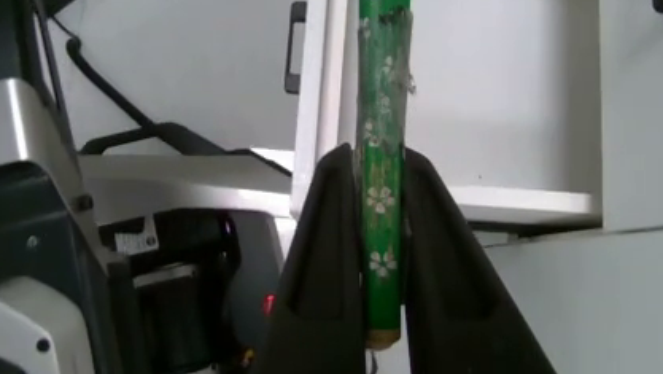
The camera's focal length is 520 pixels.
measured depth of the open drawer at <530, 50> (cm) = 61.4
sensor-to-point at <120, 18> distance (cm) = 100.9
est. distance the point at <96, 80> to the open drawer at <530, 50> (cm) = 79.0
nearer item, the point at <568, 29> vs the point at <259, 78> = point at <568, 29>
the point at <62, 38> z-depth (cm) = 101.3
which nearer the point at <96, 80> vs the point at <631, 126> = point at <631, 126>
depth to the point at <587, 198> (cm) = 45.7
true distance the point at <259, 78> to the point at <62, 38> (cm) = 40.4
